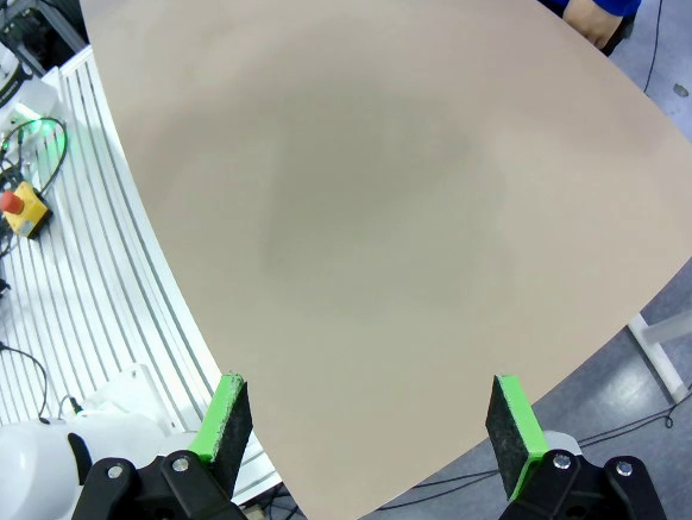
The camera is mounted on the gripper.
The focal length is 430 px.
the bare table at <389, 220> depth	41.9 cm.
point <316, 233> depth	42.6 cm.
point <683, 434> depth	99.4 cm.
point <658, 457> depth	99.1 cm.
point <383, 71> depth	48.1 cm.
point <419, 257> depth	40.3 cm.
